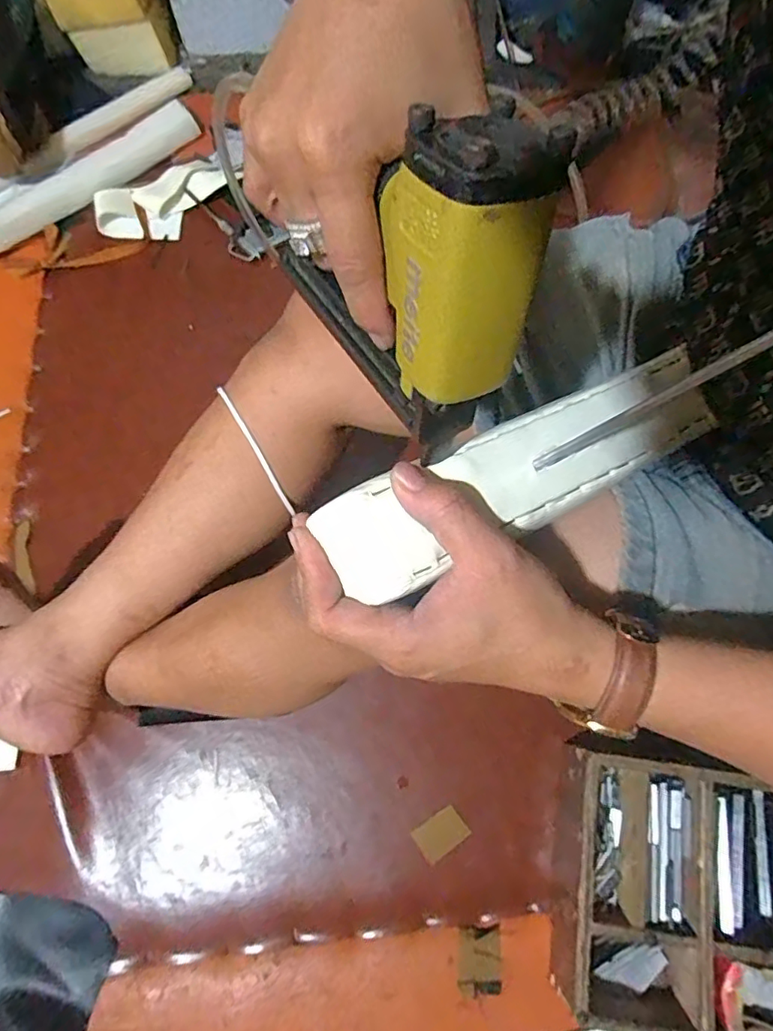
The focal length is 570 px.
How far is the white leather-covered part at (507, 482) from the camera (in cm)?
30.9
